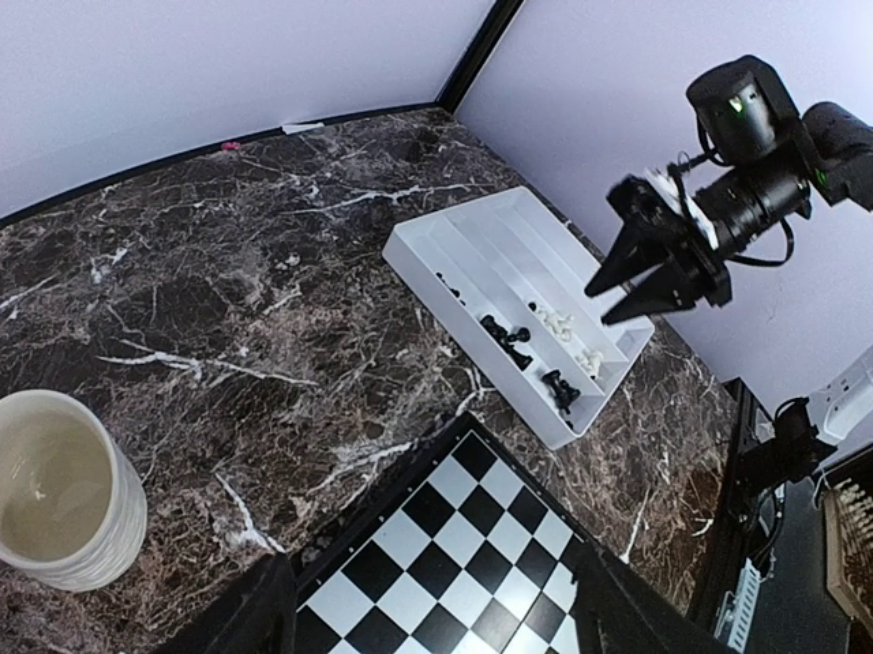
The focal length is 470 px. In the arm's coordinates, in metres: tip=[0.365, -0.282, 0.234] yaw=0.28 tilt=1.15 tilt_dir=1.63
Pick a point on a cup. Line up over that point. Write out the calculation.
Cup: pixel (74, 510)
Where the gripper would land: (281, 615)
Error right in the image ≈ -0.142 m
Error up in the image ≈ 0.035 m
Image right, in the arm's axes = (cos(yaw), sin(yaw)) = (cos(0.28), sin(0.28)) = (0.961, 0.276)
Image up, in the arm's axes = (-sin(yaw), cos(yaw)) = (-0.276, 0.961)
Move = error right × image right + error up × image up = -0.142 × (0.961, 0.276) + 0.035 × (-0.276, 0.961) = (-0.146, -0.006) m
New position = tip + move = (0.365, -0.282) + (-0.146, -0.006) = (0.219, -0.288) m
Distance to move = √((-0.146)² + (-0.006)²) = 0.146 m
Lined up to begin with (within 0.02 m)? 0.146 ≥ 0.02, so no
